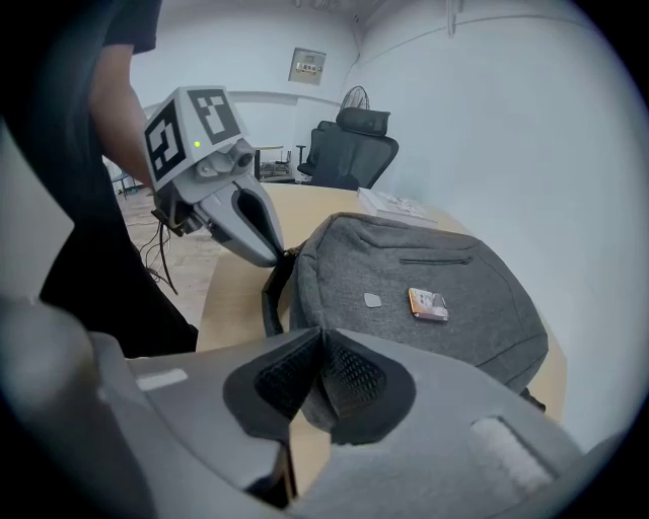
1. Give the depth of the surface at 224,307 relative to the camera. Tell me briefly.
0.173 m from the camera.
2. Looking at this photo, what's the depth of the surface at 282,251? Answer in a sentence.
I'd say 0.181 m.
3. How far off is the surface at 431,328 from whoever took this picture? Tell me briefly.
About 0.153 m from the camera.
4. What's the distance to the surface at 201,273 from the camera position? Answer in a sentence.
It's 1.028 m away.
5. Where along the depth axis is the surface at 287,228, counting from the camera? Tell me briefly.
Around 0.320 m.
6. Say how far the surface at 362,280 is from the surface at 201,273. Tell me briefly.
Just about 1.339 m.
